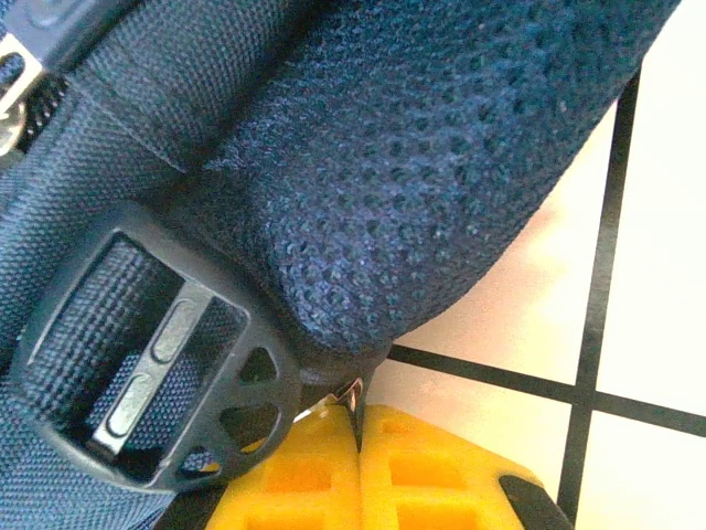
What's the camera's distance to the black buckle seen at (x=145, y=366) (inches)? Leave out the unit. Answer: 2.3
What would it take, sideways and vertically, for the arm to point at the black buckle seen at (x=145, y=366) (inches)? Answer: left by 1.2, up by 1.4
